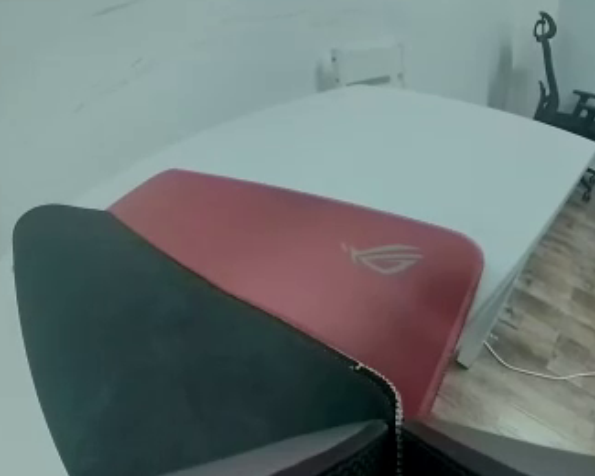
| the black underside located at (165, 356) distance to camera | 16.2 cm |
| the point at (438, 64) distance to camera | 113.7 cm |
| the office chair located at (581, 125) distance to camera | 117.5 cm |
